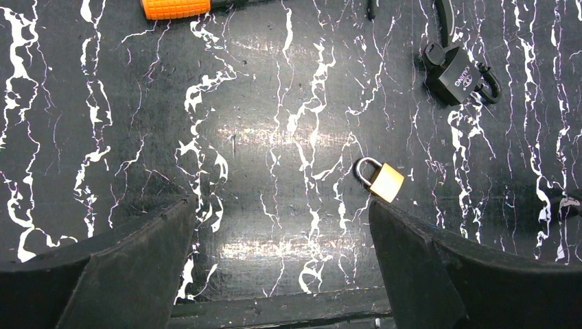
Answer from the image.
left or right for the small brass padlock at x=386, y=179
The answer is right.
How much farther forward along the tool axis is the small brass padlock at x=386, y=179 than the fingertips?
4.8 in forward.
